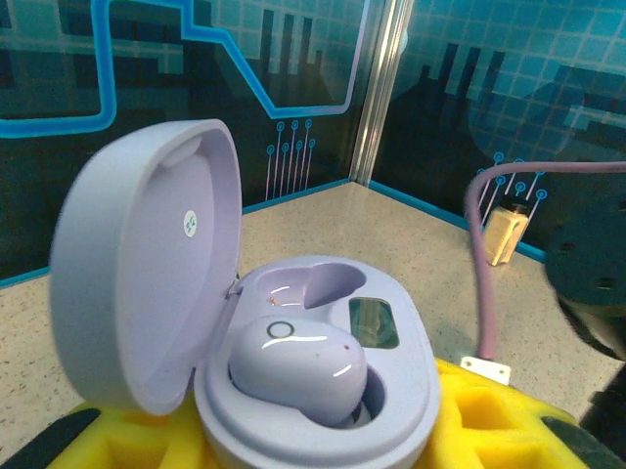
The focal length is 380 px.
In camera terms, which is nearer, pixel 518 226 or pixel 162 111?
pixel 162 111

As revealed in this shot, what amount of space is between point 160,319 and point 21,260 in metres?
0.466

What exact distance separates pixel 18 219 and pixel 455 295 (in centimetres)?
52.7

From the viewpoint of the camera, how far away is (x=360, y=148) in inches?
33.47

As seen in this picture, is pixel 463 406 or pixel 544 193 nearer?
pixel 463 406

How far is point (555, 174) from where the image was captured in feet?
2.129

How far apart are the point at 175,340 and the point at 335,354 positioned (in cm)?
3.6

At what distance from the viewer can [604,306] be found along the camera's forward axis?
0.139m

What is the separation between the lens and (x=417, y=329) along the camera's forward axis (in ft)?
0.225

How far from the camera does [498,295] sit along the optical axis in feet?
1.718

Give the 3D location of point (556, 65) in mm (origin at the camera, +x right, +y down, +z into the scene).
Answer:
(393, -272, 609)

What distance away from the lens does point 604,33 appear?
0.563 m

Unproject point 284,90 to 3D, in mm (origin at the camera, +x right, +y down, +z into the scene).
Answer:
(-47, -237, 626)

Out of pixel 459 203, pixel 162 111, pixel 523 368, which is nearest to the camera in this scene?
pixel 523 368

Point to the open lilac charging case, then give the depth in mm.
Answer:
(416, 376), 57 mm

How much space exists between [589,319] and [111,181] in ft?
0.567

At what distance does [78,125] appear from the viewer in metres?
0.415

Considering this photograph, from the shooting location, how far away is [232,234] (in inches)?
3.73
